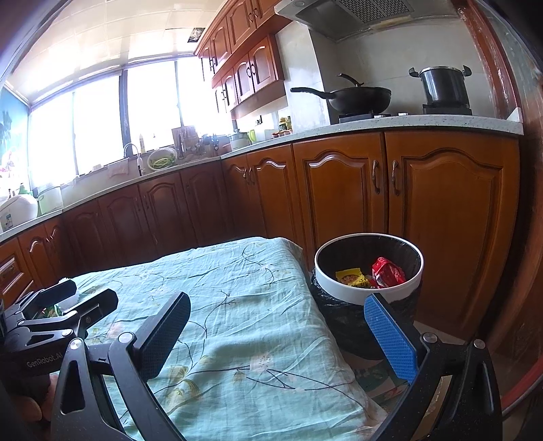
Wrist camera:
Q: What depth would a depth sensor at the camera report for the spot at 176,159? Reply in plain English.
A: The distance from the camera to the spot at 176,159 comes out to 68.3 in.
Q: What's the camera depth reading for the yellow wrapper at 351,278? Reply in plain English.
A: From the lens, the yellow wrapper at 351,278 is about 13.3 in away.
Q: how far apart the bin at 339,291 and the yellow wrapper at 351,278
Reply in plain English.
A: The yellow wrapper at 351,278 lies at a distance from the bin at 339,291 of about 2.4 in.
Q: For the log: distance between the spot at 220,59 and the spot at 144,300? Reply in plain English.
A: A string stretched from the spot at 220,59 to the spot at 144,300 would measure 81.0 in.
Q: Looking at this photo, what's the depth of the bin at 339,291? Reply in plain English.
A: The estimated depth of the bin at 339,291 from the camera is 11.4 in.
